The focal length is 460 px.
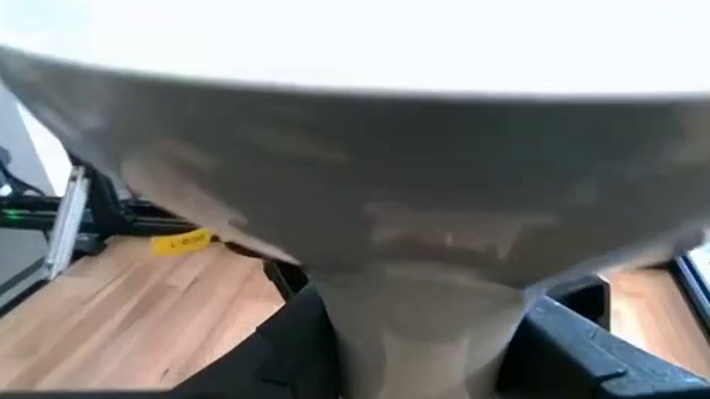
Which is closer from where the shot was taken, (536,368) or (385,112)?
(385,112)

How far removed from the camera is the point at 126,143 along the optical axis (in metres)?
0.047

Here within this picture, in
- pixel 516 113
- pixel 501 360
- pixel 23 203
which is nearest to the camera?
pixel 516 113

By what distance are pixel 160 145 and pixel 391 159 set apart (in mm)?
23

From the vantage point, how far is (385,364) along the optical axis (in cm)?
7.5

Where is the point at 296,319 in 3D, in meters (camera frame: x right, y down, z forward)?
(-0.010, 0.021, 0.079)

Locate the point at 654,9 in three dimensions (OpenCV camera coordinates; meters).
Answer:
(0.030, -0.019, 0.044)

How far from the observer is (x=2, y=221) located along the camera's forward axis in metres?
0.576

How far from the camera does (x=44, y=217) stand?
567 mm

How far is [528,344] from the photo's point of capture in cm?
7.4

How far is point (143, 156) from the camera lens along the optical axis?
0.048 m

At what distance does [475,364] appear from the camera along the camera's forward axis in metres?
0.075

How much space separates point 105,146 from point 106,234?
1.914 feet

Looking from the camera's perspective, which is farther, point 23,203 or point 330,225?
point 23,203

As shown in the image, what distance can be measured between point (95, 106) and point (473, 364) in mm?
65

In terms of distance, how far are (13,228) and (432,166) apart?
687mm

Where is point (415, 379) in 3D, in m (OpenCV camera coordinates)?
(0.010, 0.030, 0.075)

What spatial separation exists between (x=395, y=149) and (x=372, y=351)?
4.4 centimetres

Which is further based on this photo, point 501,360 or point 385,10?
point 501,360

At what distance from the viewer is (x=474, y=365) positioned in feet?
0.246

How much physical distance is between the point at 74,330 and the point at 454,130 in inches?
19.23

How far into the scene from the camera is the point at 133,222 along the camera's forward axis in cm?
55.6

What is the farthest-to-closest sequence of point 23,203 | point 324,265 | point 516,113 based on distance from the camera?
point 23,203, point 324,265, point 516,113
